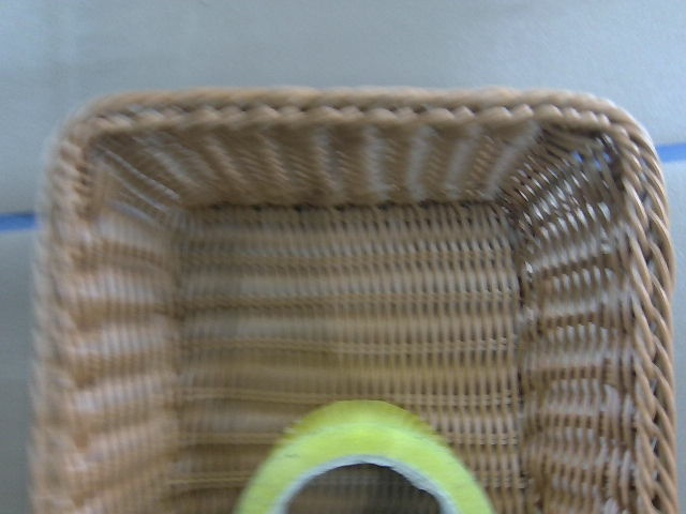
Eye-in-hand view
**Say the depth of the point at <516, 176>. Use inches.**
9.3in.

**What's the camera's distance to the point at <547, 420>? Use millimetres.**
232mm.

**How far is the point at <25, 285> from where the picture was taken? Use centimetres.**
25.8cm.

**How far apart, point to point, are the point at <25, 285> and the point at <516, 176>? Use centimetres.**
25.3cm.

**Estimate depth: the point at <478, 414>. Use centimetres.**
24.6cm.

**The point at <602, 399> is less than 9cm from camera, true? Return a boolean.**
False

